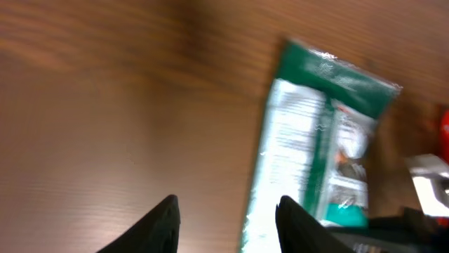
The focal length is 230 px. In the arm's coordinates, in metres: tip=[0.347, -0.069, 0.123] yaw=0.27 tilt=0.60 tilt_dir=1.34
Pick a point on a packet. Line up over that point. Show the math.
Packet: at (330, 99)
Going straight down, the gripper lands at: (182, 169)
Error right in the picture ≈ 0.160 m
Error up in the picture ≈ 0.075 m
Picture right, in the arm's axes = (cos(yaw), sin(yaw)) = (cos(0.27), sin(0.27)) = (0.964, 0.267)
Picture up, in the arm's axes = (-sin(yaw), cos(yaw)) = (-0.267, 0.964)
Move = error right · picture right + error up · picture up = 0.160 · (0.964, 0.267) + 0.075 · (-0.267, 0.964) = (0.134, 0.115) m
Target = tip + move = (0.347, -0.069) + (0.134, 0.115) = (0.481, 0.046) m
Length of the move = √(0.134² + 0.115²) = 0.177 m
Lined up before the move (within 0.02 m)? 0.177 ≥ 0.02, so no
